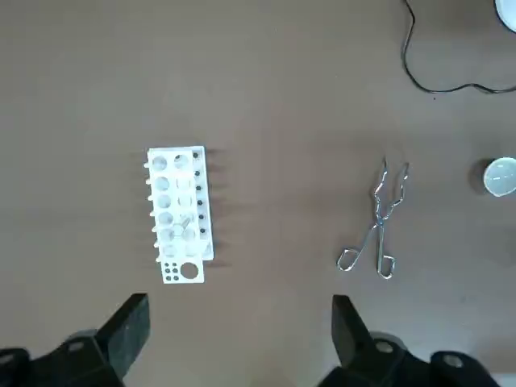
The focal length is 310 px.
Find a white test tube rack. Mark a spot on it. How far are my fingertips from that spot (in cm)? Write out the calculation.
Where the fingertips would meet: at (242, 299), depth ≈ 15.6 cm
White test tube rack: at (179, 214), depth ≈ 50.0 cm
Ahead = object depth - fingertip depth = 50.0 - 15.6 = 34.4 cm
Right of the fingertips ≈ -12.0 cm
Down from the fingertips ≈ -2.5 cm
Total distance = sqrt(ahead^2 + right^2 + down^2) = sqrt(34.4^2 + (-12.0)^2 + (-2.5)^2) = 36.5 cm
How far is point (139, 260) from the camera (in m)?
0.62
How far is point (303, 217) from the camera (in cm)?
59.3
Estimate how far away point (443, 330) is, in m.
0.64
